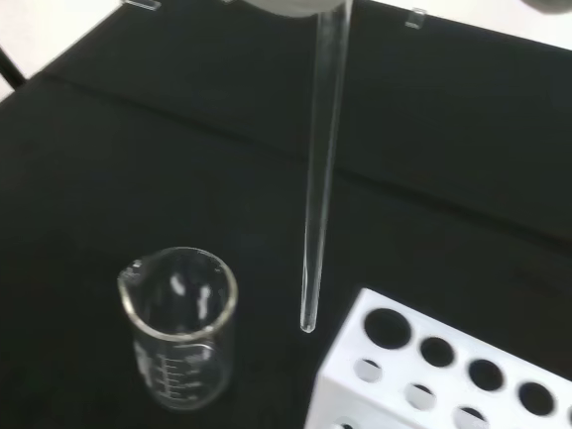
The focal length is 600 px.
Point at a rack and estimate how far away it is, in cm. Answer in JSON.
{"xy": [433, 387], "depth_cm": 34.4}
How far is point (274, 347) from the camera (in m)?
0.454
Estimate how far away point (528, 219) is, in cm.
56.2
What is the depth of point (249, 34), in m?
0.750
